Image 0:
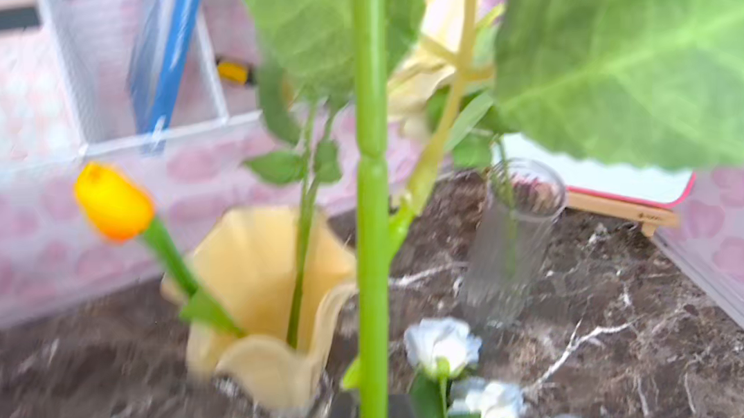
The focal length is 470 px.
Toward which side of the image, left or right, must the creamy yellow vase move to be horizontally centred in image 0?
Right

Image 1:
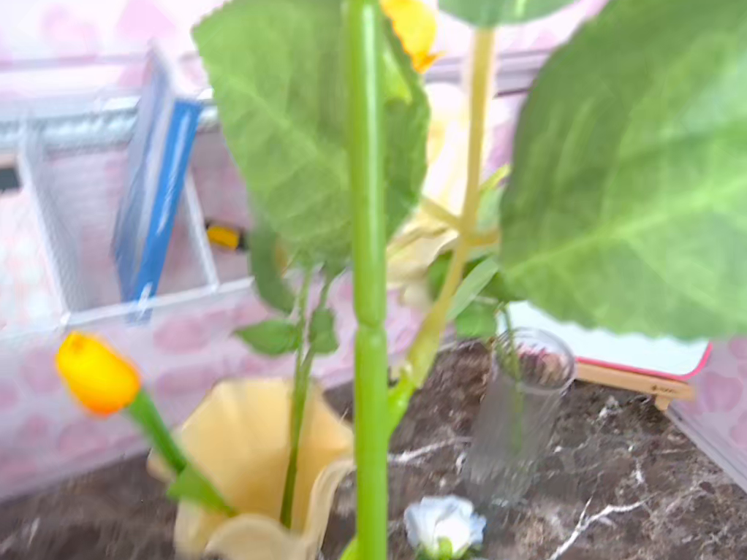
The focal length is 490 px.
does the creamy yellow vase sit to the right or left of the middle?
Left

